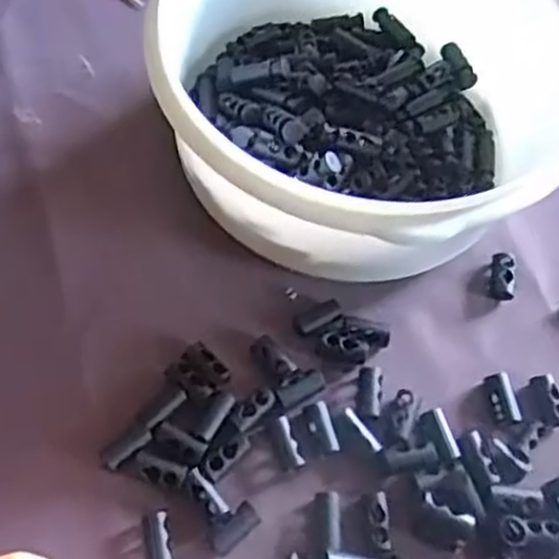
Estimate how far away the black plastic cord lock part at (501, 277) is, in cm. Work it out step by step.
Endpoints: (501, 252), (500, 303)
Actual size ≈ 2.0 cm
Size in the image = √((501 − 500)² + (303 − 252)²) = 51 px
Focal length ≈ 750 px
Distance from the camera = focal length × actual size / size in the image = 750 × 2.0 / 51 = 29.4 cm
